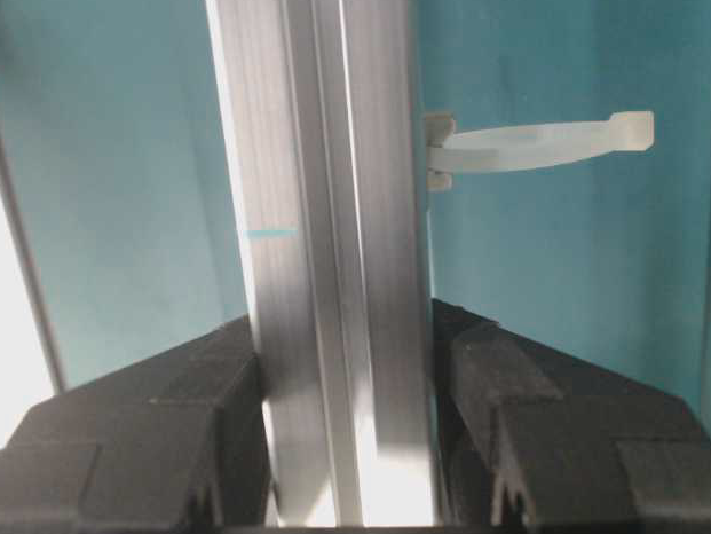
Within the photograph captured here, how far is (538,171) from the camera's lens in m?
0.474

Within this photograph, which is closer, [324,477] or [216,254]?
[324,477]

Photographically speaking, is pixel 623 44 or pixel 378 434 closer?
pixel 378 434

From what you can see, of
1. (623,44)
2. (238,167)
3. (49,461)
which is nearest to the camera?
(49,461)

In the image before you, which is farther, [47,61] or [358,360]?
[47,61]

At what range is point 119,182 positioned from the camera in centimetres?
49.9

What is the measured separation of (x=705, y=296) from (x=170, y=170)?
36.3 centimetres

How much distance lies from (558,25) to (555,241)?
13.4cm

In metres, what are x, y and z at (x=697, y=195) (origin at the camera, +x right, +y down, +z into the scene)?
(0.214, -0.045, 0.468)

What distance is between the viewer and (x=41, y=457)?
3.00 inches

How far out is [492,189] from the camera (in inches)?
18.93

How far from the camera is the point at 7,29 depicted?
467 mm

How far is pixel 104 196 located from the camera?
50.2 centimetres

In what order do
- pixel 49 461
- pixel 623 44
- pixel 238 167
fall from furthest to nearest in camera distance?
pixel 623 44
pixel 238 167
pixel 49 461

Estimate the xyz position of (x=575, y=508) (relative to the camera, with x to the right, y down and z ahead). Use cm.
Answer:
(2.0, 2.2, 6.9)

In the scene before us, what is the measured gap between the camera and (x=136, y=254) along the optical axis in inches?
20.30

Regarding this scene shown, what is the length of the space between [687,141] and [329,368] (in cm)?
40.9

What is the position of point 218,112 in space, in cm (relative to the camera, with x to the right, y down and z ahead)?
(-8.8, -9.9, 47.9)

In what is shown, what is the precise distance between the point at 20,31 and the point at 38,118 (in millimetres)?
54

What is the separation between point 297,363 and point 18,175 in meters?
0.450

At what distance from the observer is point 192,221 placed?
50.5 cm

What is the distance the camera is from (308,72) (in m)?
0.107

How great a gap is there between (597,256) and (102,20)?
13.72 inches
